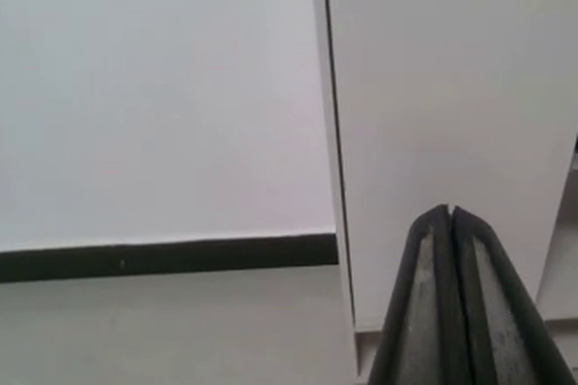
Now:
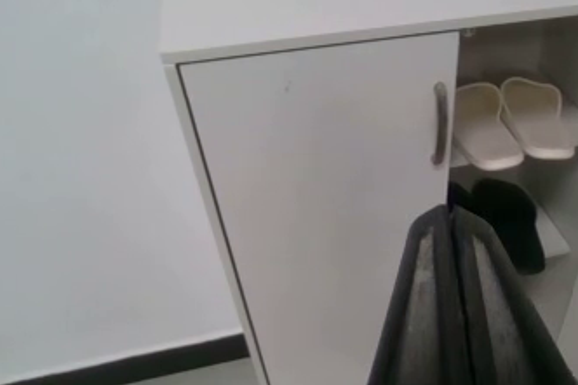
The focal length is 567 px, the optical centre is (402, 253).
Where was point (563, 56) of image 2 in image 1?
out of view
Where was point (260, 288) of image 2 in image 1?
[362, 102]
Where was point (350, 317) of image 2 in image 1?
[460, 176]
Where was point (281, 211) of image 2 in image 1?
out of view
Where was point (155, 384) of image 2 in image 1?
[225, 277]
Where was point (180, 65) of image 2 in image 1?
out of view
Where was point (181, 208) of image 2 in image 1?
[281, 60]
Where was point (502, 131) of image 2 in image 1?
out of view
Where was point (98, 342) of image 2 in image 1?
[174, 216]
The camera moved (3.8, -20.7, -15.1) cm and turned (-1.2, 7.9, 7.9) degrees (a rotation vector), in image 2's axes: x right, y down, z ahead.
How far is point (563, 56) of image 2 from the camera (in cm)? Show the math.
Match in image 1: out of view, so can't triangulate
Depth ≈ 93.2 cm
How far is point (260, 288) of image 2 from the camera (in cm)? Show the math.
Match in image 1: (362, 102)
Lens distortion: small
Corrected for the turn = (362, 102) rotated by (1.2, -7.9, -7.9) degrees = (260, 98)
Shift in y = 98 - 288 = -190 px
Pixels from centre = 98 - 253 = -155 px
Depth = (focal length × move down - pixels from centre × move ahead) / shift = (567 × (-20.7) - (-155) × (-15.1)) / (-190) = (-11736.9 - 2340.5) / (-190) = -14077.4 / (-190) = 74.1 cm
